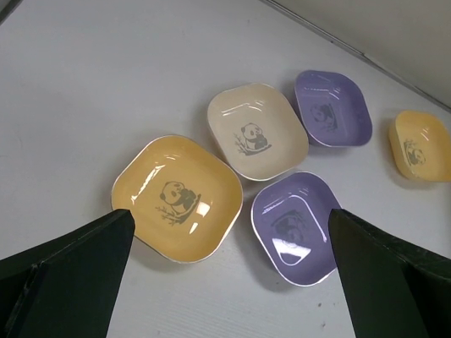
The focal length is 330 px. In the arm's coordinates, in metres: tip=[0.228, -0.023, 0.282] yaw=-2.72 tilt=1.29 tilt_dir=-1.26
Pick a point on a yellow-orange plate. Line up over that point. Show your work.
Yellow-orange plate: at (181, 193)
Going straight down, the gripper lands at: (154, 275)
Error right in the image ≈ 0.024 m
Error up in the image ≈ 0.101 m
Image right, in the arm's axes = (cos(yaw), sin(yaw)) = (cos(-2.72), sin(-2.72)) = (-0.912, -0.409)
Image up, in the arm's axes = (-sin(yaw), cos(yaw)) = (0.409, -0.912)
Move = error right × image right + error up × image up = 0.024 × (-0.912, -0.409) + 0.101 × (0.409, -0.912) = (0.019, -0.102) m
Target = tip + move = (0.228, -0.023) + (0.019, -0.102) = (0.247, -0.125) m
Distance to move = √(0.019² + (-0.102)²) = 0.104 m
Lined up already (within 0.02 m)? 0.104 ≥ 0.02, so no
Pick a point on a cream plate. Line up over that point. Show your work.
Cream plate: at (255, 128)
Going straight down, the gripper lands at: (154, 275)
Error right in the image ≈ 0.131 m
Error up in the image ≈ 0.221 m
Image right, in the arm's axes = (cos(yaw), sin(yaw)) = (cos(-2.72), sin(-2.72)) = (-0.912, -0.409)
Image up, in the arm's axes = (-sin(yaw), cos(yaw)) = (0.409, -0.912)
Move = error right × image right + error up × image up = 0.131 × (-0.912, -0.409) + 0.221 × (0.409, -0.912) = (-0.029, -0.255) m
Target = tip + move = (0.228, -0.023) + (-0.029, -0.255) = (0.199, -0.278) m
Distance to move = √((-0.029)² + (-0.255)²) = 0.257 m
Lined up already (within 0.02 m)? 0.257 ≥ 0.02, so no
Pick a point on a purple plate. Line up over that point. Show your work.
Purple plate: at (292, 209)
Going straight down, the gripper lands at: (154, 275)
Error right in the image ≈ 0.186 m
Error up in the image ≈ 0.099 m
Image right, in the arm's axes = (cos(yaw), sin(yaw)) = (cos(-2.72), sin(-2.72)) = (-0.912, -0.409)
Image up, in the arm's axes = (-sin(yaw), cos(yaw)) = (0.409, -0.912)
Move = error right × image right + error up × image up = 0.186 × (-0.912, -0.409) + 0.099 × (0.409, -0.912) = (-0.129, -0.166) m
Target = tip + move = (0.228, -0.023) + (-0.129, -0.166) = (0.099, -0.189) m
Distance to move = √((-0.129)² + (-0.166)²) = 0.210 m
Lined up already (within 0.02 m)? 0.210 ≥ 0.02, so no
